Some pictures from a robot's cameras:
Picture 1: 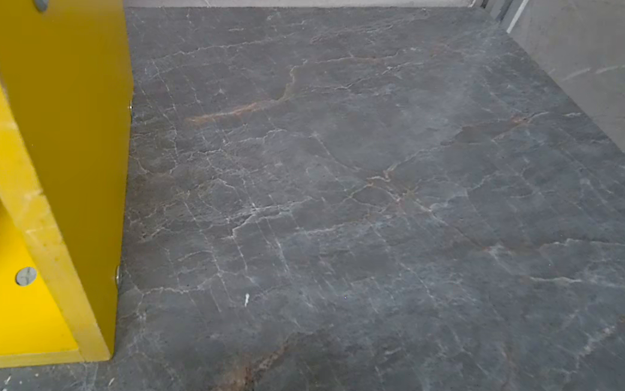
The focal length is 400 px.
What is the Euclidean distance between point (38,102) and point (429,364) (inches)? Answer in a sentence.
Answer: The vector from point (38,102) to point (429,364) has a length of 7.4 inches.
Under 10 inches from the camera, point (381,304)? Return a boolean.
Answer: true
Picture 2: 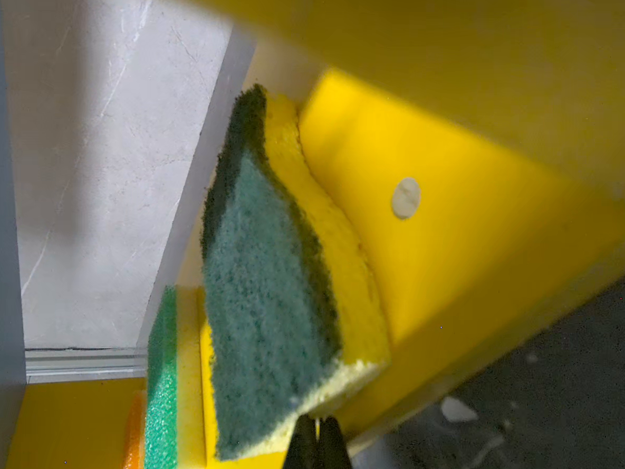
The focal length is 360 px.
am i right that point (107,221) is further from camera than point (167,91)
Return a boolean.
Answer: true
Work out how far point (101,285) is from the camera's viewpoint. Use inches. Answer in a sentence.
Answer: From where the picture was taken, point (101,285) is about 23.7 inches away.
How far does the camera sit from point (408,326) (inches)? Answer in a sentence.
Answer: Point (408,326) is at a depth of 3.4 inches.
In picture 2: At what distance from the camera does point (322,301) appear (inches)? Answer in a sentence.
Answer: The estimated depth of point (322,301) from the camera is 3.5 inches.
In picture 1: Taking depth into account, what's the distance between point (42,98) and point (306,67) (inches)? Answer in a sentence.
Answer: A straight line from point (42,98) to point (306,67) would be 10.6 inches long.
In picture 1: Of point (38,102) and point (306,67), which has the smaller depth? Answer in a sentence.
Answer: Comparing how far point (38,102) and point (306,67) are from the camera, the nearer is point (38,102).
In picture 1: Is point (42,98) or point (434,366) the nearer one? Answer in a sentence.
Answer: Between point (42,98) and point (434,366), the one more in the foreground is point (42,98).
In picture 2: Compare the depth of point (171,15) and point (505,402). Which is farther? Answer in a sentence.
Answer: When point (171,15) and point (505,402) are compared by camera distance, the farther is point (171,15).
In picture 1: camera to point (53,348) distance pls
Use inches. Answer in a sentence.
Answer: The range from the camera to point (53,348) is 5.9 inches.
